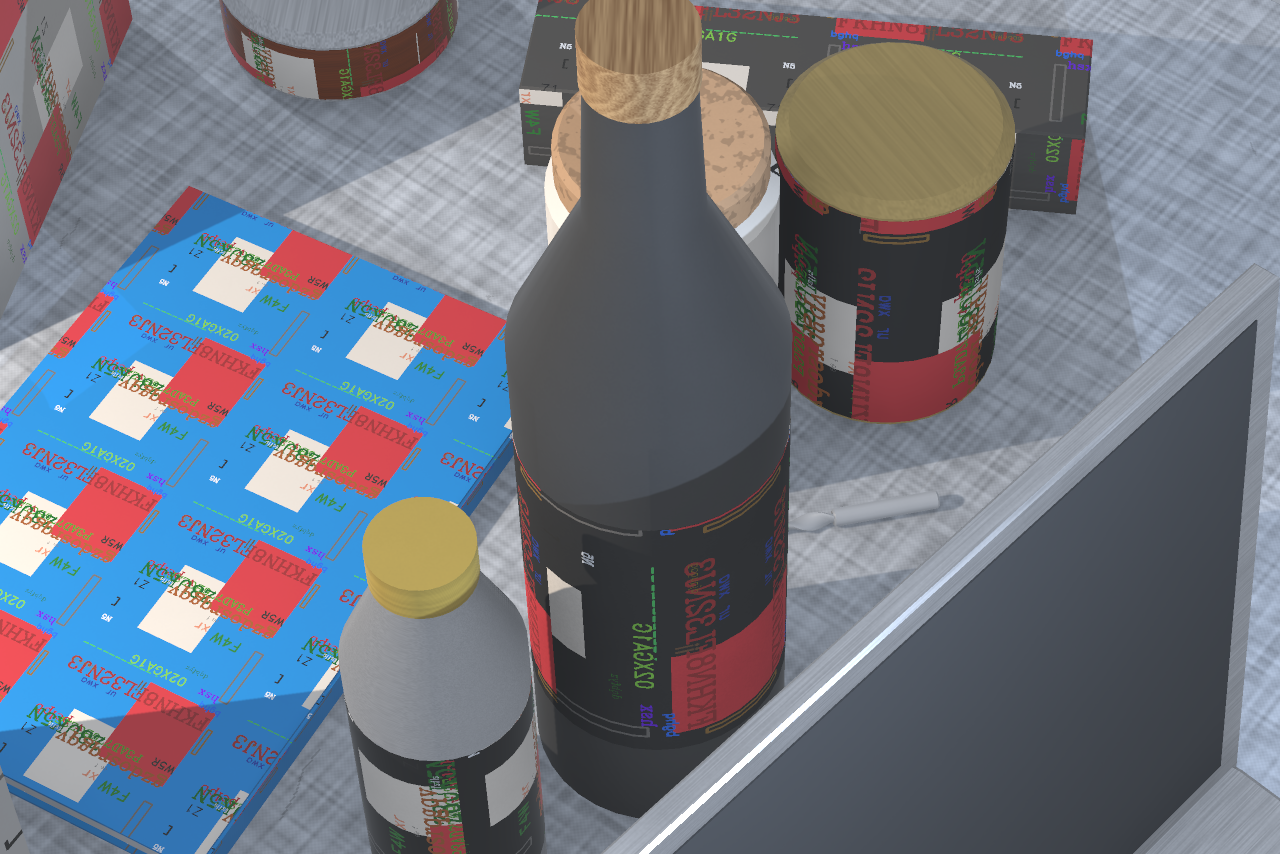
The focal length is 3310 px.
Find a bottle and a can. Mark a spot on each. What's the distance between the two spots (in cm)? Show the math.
Bottle: at (648, 434), depth ≈ 84.7 cm
Can: at (892, 228), depth ≈ 100.3 cm
Difference in the image plane ≈ 9.7 cm
Depth difference = 100.3 - 84.7 = 15.6 cm
Total distance = √(difference in the image plane² + depth difference²) = √(9.7² + 15.6²) = 18.4 cm
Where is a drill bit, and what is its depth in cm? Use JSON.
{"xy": [867, 511], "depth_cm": 105.7}
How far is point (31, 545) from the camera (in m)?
1.050
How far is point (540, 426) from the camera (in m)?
0.862
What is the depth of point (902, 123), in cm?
101.7
